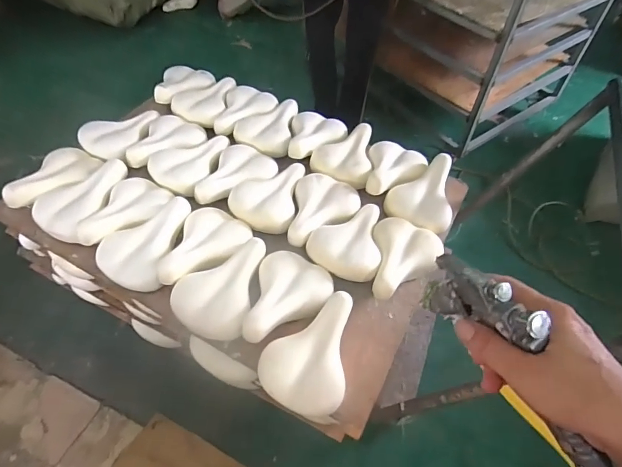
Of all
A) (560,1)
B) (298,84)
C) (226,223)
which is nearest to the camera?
(226,223)

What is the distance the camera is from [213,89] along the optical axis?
133.5 centimetres

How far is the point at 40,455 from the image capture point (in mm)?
1125

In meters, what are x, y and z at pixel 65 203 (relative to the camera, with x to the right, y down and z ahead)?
(-0.601, -0.074, 1.017)

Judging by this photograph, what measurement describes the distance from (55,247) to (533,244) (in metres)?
1.57

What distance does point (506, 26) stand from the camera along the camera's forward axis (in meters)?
1.33

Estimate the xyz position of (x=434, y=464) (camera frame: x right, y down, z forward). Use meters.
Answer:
(0.332, 0.619, 1.106)

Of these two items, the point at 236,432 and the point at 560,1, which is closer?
the point at 236,432

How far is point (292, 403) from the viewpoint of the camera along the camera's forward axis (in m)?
0.80

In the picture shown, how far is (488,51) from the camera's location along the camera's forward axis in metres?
1.60

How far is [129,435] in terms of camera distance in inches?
46.73

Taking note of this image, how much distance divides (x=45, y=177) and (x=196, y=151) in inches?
14.86

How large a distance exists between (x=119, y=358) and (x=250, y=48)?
6.468 feet

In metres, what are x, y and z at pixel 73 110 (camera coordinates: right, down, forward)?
(-1.272, -0.659, 2.225)

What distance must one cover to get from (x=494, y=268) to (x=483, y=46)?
865mm

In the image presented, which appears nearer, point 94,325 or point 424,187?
point 424,187

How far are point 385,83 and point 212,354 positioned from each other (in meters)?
1.48

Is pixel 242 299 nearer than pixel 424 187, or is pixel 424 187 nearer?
pixel 242 299

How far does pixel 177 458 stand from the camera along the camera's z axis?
1.12m

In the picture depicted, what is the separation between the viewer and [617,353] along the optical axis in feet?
1.74

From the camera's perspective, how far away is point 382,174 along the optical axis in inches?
44.56

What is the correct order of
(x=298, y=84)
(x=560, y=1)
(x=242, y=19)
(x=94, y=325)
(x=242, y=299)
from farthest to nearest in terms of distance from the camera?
(x=242, y=19), (x=298, y=84), (x=560, y=1), (x=94, y=325), (x=242, y=299)

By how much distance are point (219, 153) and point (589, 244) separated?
4.465ft
